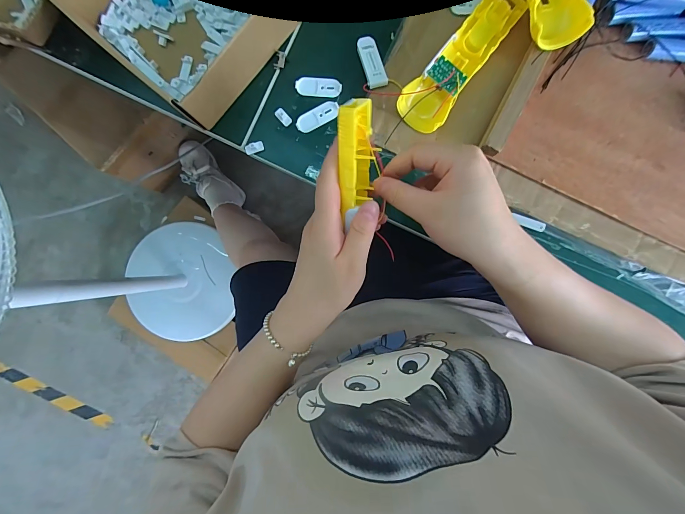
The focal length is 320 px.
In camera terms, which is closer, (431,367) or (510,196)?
(431,367)

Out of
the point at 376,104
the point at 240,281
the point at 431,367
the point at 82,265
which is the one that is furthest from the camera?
the point at 82,265

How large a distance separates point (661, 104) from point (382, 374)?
396mm

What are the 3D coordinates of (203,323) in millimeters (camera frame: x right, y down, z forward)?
(-435, 208, 1007)

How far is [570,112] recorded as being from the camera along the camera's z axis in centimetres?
33.9

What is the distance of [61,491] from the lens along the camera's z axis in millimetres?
1119

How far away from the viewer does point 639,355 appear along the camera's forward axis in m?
0.267

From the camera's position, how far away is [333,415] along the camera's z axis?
22.4 cm

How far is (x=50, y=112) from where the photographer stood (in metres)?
0.815

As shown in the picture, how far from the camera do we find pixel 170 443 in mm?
317

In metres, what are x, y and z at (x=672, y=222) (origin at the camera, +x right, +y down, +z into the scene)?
(0.342, -0.036, 0.333)

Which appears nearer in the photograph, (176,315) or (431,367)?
(431,367)

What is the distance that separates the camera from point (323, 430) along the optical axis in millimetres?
218

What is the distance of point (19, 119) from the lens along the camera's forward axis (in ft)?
3.510

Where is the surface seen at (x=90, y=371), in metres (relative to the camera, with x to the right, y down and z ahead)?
(-0.872, 0.395, 1.111)

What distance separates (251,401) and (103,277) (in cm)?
114.8

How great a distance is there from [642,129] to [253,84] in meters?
0.414

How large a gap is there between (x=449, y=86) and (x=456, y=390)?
283 mm

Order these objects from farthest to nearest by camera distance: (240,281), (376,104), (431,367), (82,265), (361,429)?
(82,265) → (240,281) → (376,104) → (431,367) → (361,429)

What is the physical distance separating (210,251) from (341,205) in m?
0.829

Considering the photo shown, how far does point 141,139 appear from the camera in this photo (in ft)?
2.801

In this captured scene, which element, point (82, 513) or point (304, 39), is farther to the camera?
point (82, 513)

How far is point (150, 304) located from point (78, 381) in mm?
450
